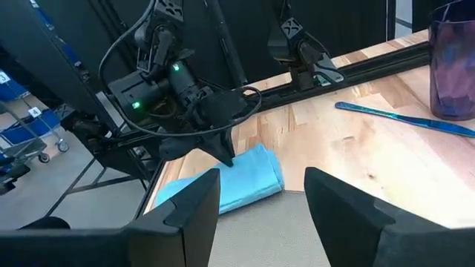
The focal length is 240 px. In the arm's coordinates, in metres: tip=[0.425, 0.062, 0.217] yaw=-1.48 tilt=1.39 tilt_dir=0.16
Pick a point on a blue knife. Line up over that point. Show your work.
Blue knife: pixel (438, 125)
Where the gripper would land: below the picture
Gap right in the picture ~ 0.246 m
Gap up in the picture ~ 0.245 m
Picture right, in the arm's axes = (cos(yaw), sin(yaw)) = (cos(-1.48), sin(-1.48)) = (0.091, -0.996)
Picture up, in the arm's axes = (-sin(yaw), cos(yaw)) = (0.996, 0.091)
Move = gap right * picture right + gap up * picture up = 0.246 * (0.091, -0.996) + 0.245 * (0.996, 0.091) = (0.266, -0.223) m
Goal = tip + move = (0.425, 0.062) + (0.266, -0.223) = (0.691, -0.161) m
Distance to move = sqrt(0.266**2 + (-0.223)**2) = 0.347 m
Already lined up (within 0.02 m)? 0.347 >= 0.02, so no
